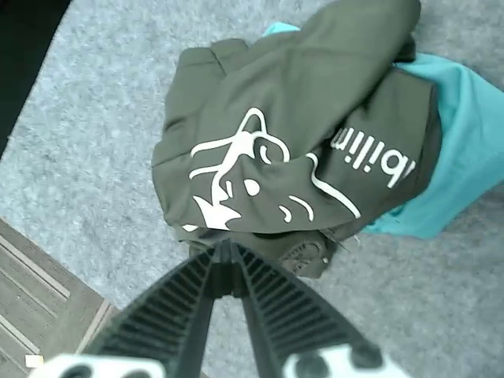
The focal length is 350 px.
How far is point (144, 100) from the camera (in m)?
0.321
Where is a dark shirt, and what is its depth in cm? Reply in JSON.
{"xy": [276, 134], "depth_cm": 20.9}
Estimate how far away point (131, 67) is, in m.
0.326
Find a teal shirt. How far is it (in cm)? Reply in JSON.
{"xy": [465, 142], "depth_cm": 21.1}
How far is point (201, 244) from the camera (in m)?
0.281
